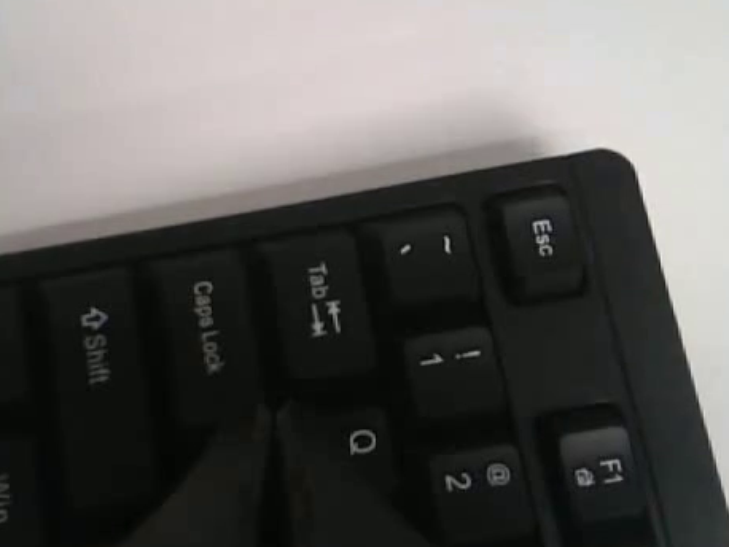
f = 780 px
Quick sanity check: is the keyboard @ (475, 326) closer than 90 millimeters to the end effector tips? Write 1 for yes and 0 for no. 1
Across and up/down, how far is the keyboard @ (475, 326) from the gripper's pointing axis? right: 33 millimeters, up: 22 millimeters
